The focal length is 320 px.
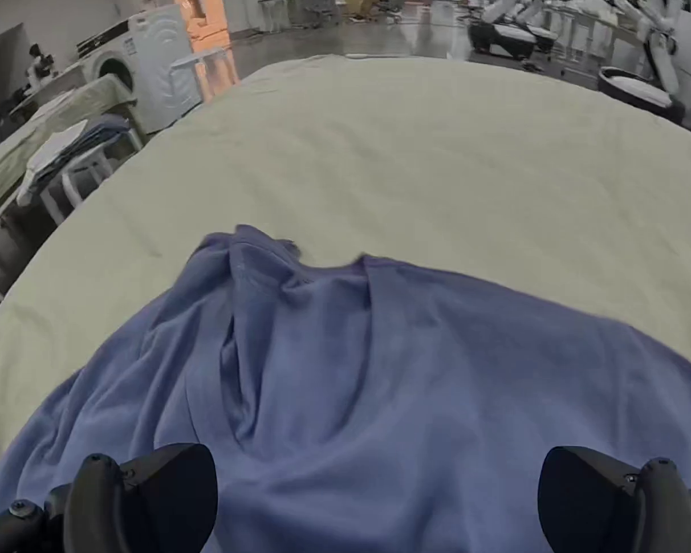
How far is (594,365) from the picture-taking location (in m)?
0.139

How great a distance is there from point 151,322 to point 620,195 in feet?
1.417

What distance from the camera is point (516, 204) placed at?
24.5 centimetres

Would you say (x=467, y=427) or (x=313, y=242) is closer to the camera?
(x=467, y=427)

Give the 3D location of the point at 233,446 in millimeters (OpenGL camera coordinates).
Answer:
(-49, -70, -120)

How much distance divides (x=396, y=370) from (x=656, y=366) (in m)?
0.162

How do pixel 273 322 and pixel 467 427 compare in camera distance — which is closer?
pixel 467 427

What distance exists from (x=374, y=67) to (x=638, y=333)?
67.7 cm

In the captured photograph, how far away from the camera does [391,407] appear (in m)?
0.140

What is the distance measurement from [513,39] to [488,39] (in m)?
0.262

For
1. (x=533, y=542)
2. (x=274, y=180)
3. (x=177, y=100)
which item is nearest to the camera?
(x=533, y=542)

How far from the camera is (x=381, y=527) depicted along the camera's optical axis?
0.306ft

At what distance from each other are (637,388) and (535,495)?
9.7cm

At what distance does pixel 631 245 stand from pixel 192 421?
0.336 meters

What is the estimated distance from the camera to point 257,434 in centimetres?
13.4

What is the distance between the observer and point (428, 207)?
249mm

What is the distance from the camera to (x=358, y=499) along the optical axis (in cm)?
10.0

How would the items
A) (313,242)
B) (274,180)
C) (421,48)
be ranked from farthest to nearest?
1. (421,48)
2. (274,180)
3. (313,242)

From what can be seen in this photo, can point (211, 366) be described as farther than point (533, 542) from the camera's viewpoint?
Yes

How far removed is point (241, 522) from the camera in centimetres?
9.5

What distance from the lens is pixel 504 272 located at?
0.643 ft

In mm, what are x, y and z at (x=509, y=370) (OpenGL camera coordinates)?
(84, -48, -148)

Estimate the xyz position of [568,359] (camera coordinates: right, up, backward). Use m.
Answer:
(0.120, -0.044, -0.144)
